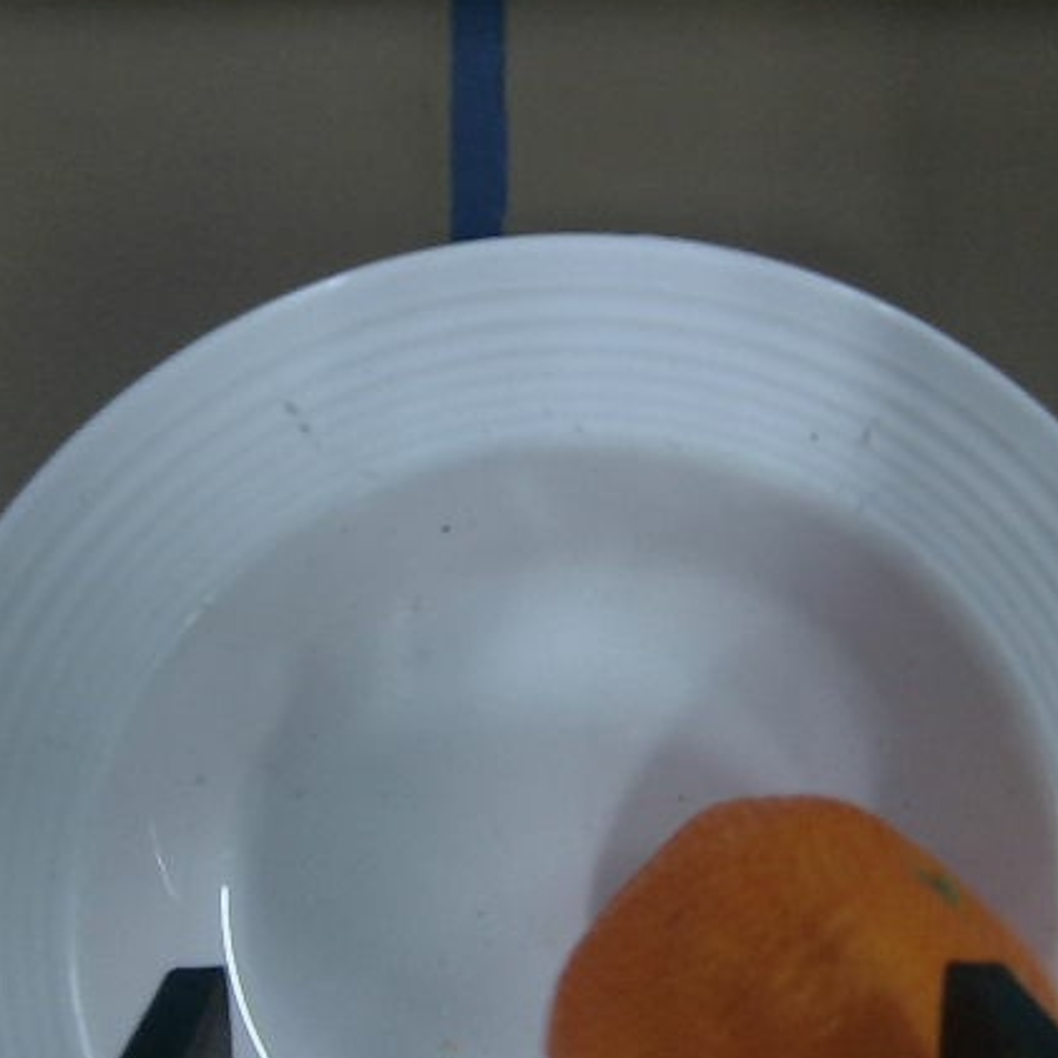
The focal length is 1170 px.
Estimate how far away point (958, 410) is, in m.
0.182
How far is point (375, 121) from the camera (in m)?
0.204
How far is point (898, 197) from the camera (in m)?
0.209
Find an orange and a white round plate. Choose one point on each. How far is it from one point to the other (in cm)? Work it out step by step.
Orange: at (747, 1011), depth ≈ 16.4 cm
White round plate: at (503, 554), depth ≈ 19.6 cm
Offset in the image plane ≈ 7.3 cm
Depth offset = 19.6 - 16.4 = 3.2 cm
Straight-line distance = sqrt(offset in the image plane^2 + depth offset^2) = sqrt(7.3^2 + 3.2^2) = 8.0 cm
